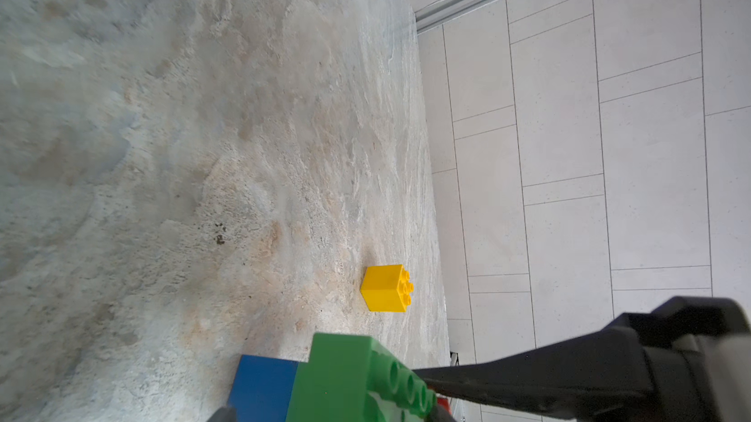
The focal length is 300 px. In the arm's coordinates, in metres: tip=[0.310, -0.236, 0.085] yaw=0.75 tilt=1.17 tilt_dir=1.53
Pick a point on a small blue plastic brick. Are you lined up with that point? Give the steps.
Small blue plastic brick: at (264, 396)
Going straight down, the gripper lands at: (330, 416)
Error right in the picture ≈ 0.024 m (measured parallel to the ground, though from here the point appears left of the landing spot)
Error up in the picture ≈ -0.003 m
Picture right, in the arm's axes = (cos(yaw), sin(yaw)) = (cos(0.75), sin(0.75)) = (0.732, 0.682)
Picture up, in the arm's axes = (-sin(yaw), cos(yaw)) = (-0.682, 0.732)
Move = error right × picture right + error up × picture up = 0.024 × (0.732, 0.682) + (-0.003) × (-0.682, 0.732) = (0.020, 0.014) m
Target = tip + move = (0.310, -0.236) + (0.020, 0.014) = (0.330, -0.222) m
Length of the move = √(0.020² + 0.014²) = 0.024 m
Lined up (within 0.02 m)? 0.024 ≥ 0.02, so no
